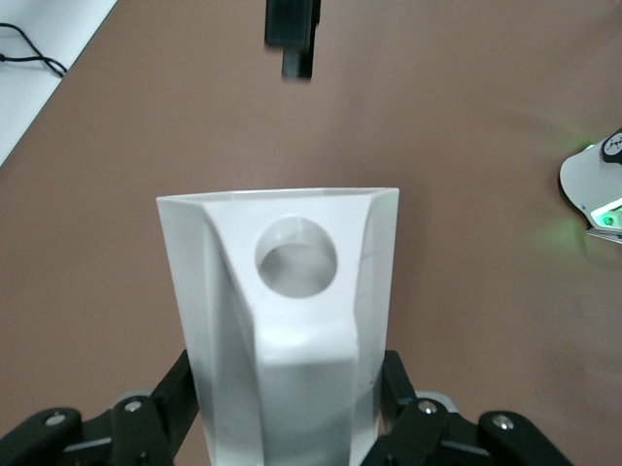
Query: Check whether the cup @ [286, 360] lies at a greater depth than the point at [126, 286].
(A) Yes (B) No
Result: B
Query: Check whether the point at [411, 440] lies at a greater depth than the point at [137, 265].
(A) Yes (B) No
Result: B
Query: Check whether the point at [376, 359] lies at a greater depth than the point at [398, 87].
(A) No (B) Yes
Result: A
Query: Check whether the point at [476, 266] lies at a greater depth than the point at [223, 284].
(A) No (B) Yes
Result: B
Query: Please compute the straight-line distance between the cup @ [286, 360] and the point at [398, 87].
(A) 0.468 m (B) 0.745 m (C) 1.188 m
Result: B
